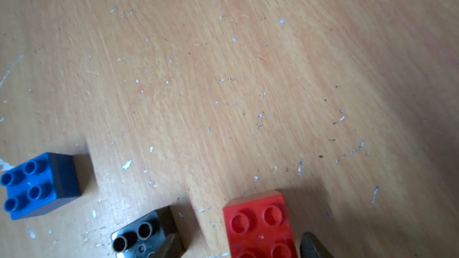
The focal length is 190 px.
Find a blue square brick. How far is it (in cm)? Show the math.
Position in the image: (42, 186)
Edges: (27, 161), (51, 210)
Size in pixels = sqrt((51 - 27)^2 + (210 - 161)^2) = 55 px
True size: about 3.3 cm
Depth = focal length * true size / size in pixels = 190 * 3.3 / 55 = 11.4 cm
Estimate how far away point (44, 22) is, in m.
0.175
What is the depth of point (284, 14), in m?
0.159
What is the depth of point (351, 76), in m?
0.144
